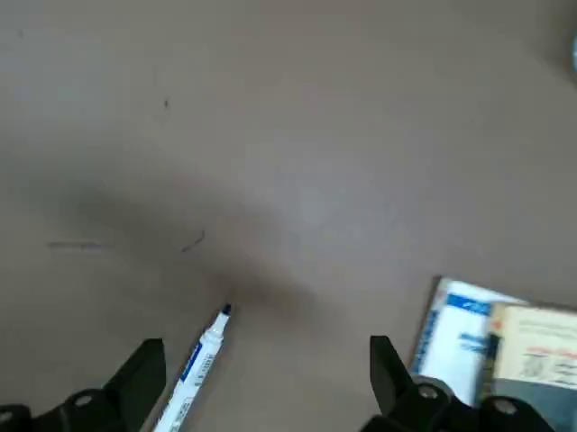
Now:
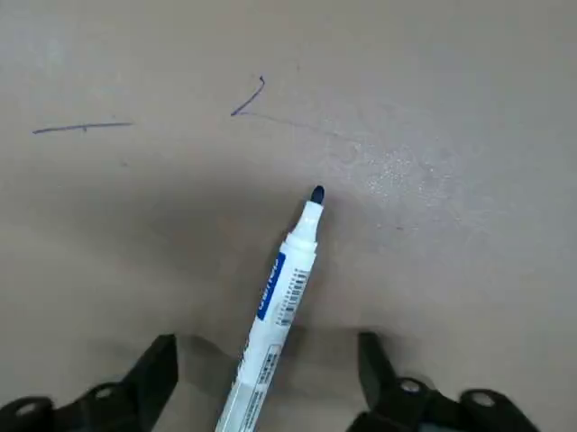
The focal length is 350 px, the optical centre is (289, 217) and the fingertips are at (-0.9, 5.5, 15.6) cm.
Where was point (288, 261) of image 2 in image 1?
[203, 348]
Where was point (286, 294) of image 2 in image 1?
[199, 368]
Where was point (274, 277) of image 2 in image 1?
[194, 357]
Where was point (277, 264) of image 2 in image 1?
[196, 348]
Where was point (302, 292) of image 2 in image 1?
[210, 365]
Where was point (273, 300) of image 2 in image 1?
[191, 371]
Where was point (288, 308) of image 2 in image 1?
[199, 376]
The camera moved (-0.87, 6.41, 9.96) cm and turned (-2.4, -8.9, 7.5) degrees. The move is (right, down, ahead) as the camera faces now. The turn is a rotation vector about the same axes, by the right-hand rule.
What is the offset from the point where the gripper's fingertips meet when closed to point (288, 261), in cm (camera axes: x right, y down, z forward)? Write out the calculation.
Match in image 1: (203, 348)
Lens distortion: small
With the camera's turn undone = (203, 348) rotated by (2.4, 8.9, -7.5) degrees = (276, 335)
Disparity in y = 335 - 261 = 74 px
Pixels from centre = 335 - 217 = 118 px
Depth = (focal length * move down - pixels from centre * move ahead) / disparity = (350 * 6.41 - 118 * 9.96) / 74 = (2243.5 - 1175.28) / 74 = 1068.22 / 74 = 14.4 cm
Right of the camera = (x - centre x) * depth / focal length = (288 - 289) * 14.4 / 350 = 0.0 cm
Down from the camera = (y - centre y) * depth / focal length = (261 - 217) * 14.4 / 350 = 1.8 cm
From the fingertips = (right, down, depth) - fingertips = (0.0, 1.8, 14.4) - (-0.9, 5.5, 15.6) = (0.9, -3.7, -1.2) cm
Would the fingertips close on that exact spot? no
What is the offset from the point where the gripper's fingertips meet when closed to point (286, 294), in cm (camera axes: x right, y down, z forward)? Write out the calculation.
Match in image 1: (199, 368)
Lens distortion: small
With the camera's turn undone = (199, 368) rotated by (2.4, 8.9, -7.5) degrees = (275, 354)
Disparity in y = 354 - 294 = 60 px
Pixels from centre = 354 - 217 = 137 px
Depth = (focal length * move down - pixels from centre * move ahead) / disparity = (350 * 6.41 - 137 * 9.96) / 60 = (2243.5 - 1364.52) / 60 = 878.98 / 60 = 14.6 cm
Right of the camera = (x - centre x) * depth / focal length = (286 - 289) * 14.6 / 350 = -0.1 cm
Down from the camera = (y - centre y) * depth / focal length = (294 - 217) * 14.6 / 350 = 3.2 cm
From the fingertips = (right, down, depth) - fingertips = (-0.1, 3.2, 14.6) - (-0.9, 5.5, 15.6) = (0.8, -2.3, -1.0) cm
Would the fingertips close on that exact spot? no
